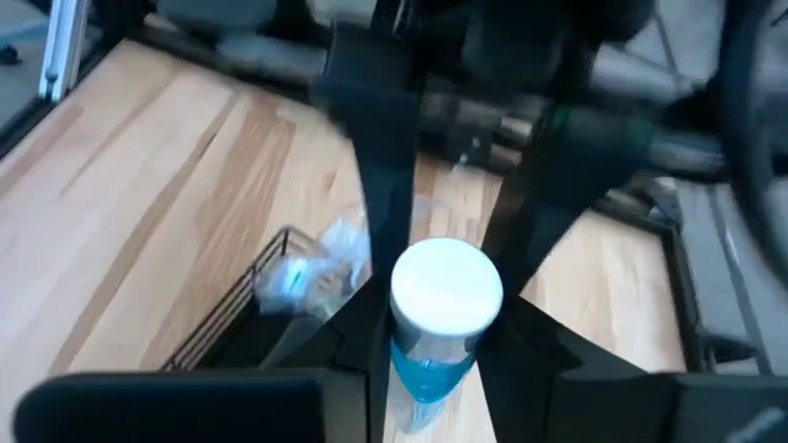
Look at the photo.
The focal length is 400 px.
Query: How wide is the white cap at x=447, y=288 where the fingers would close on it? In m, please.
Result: 0.022 m
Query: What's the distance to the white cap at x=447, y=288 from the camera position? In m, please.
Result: 0.080 m
